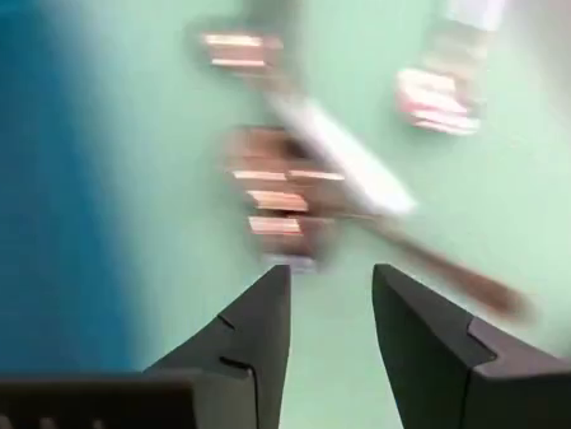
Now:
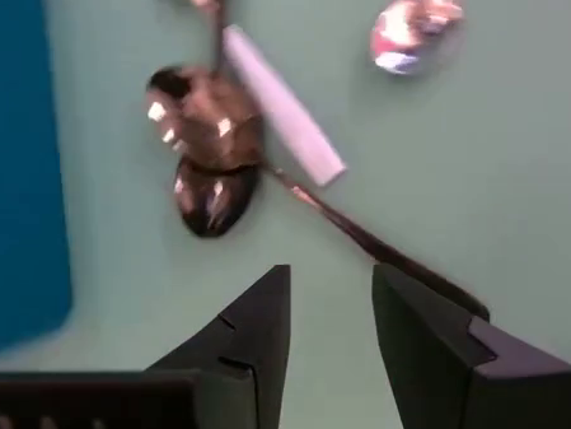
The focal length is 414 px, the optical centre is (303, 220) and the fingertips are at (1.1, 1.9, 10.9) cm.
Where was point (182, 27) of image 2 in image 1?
[229, 93]
